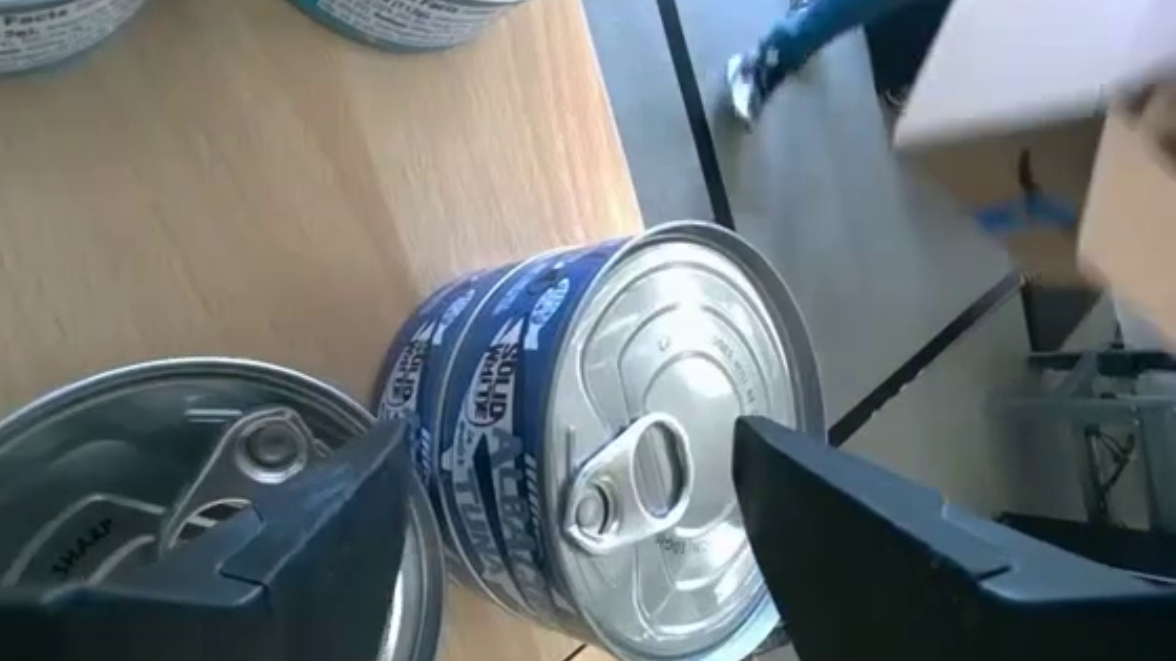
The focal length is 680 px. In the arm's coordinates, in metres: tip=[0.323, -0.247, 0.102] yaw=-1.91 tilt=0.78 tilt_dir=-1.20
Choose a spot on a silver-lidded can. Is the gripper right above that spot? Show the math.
Silver-lidded can: at (108, 500)
Where the gripper would land: (570, 444)
Offset right in the image ≈ -0.062 m
Offset up in the image ≈ -0.007 m
Image right, in the arm's axes = (cos(yaw), sin(yaw)) = (cos(-1.91), sin(-1.91)) = (-0.333, -0.943)
Image up, in the arm's axes = (-sin(yaw), cos(yaw)) = (0.943, -0.333)
Move = offset right × image right + offset up × image up = -0.062 × (-0.333, -0.943) + (-0.007) × (0.943, -0.333) = (0.014, 0.061) m
Target = tip + move = (0.323, -0.247) + (0.014, 0.061) = (0.337, -0.186) m
Distance to move = √(0.014² + 0.061²) = 0.063 m
Lined up (within 0.02 m)? 0.063 ≥ 0.02, so no
